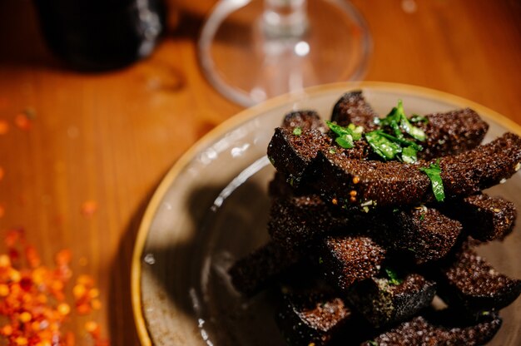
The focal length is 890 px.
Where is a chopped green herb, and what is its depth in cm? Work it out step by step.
Pixel: (401, 123)
Endpoints: (388, 114), (424, 140)
Size in pixels = √((424 - 388)² + (140 - 114)²) = 44 px
Real size ≈ 1.6 cm
Distance from the camera = focal length × real size / size in pixels = 890 × 1.6 / 44 = 32.4 cm
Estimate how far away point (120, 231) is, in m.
0.378
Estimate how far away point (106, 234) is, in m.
0.377
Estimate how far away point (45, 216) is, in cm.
38.2
